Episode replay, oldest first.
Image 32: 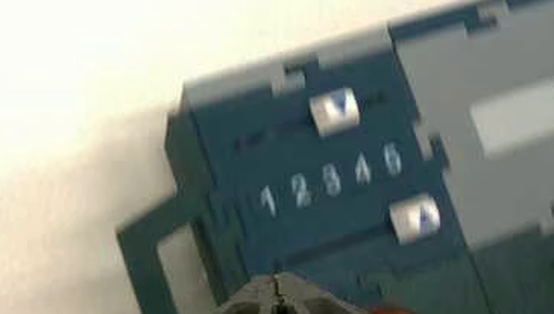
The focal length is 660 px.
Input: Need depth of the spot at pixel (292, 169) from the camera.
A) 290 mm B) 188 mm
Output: A
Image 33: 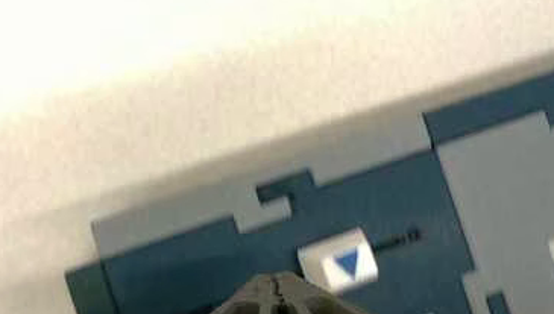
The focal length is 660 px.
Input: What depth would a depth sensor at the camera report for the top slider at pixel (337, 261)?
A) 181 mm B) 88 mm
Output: A
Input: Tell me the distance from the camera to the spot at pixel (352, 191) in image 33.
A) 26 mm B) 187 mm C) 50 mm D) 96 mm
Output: B
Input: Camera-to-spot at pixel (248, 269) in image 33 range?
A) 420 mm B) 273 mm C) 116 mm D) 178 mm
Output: D
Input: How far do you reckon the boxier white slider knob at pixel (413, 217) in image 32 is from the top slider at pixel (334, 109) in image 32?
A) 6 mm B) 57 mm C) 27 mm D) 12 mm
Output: B
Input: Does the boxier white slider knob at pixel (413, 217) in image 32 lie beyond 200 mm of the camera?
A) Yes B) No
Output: A
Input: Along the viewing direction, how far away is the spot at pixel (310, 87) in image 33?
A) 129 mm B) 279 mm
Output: B
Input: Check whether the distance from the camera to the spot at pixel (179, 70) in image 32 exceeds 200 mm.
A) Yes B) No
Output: A
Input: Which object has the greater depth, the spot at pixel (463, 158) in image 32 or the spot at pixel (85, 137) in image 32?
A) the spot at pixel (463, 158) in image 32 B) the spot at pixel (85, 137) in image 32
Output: B
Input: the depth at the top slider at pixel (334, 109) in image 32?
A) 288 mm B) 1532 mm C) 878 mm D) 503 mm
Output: A
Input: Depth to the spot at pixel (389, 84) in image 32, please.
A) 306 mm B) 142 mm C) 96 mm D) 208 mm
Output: A
